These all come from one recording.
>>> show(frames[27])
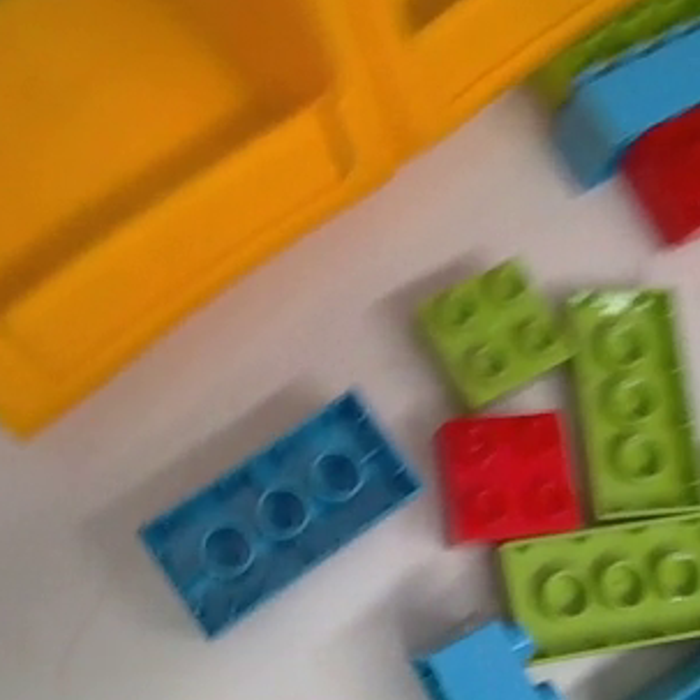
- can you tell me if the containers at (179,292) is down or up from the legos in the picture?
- Up.
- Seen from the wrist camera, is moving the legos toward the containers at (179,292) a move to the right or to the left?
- Left.
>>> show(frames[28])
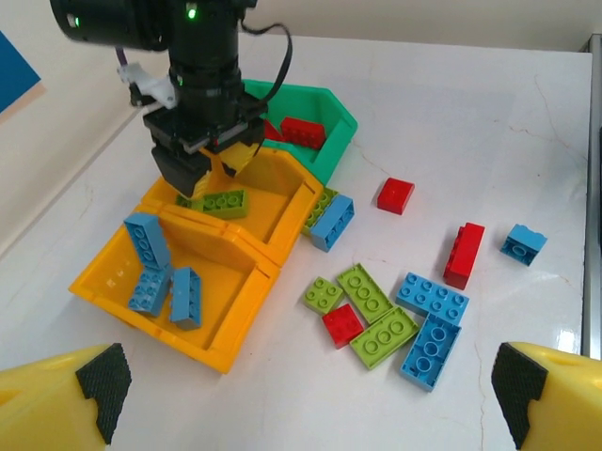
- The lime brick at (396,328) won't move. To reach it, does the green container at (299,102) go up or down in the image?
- Down.
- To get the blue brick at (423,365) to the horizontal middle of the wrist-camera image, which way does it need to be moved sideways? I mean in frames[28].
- Left.
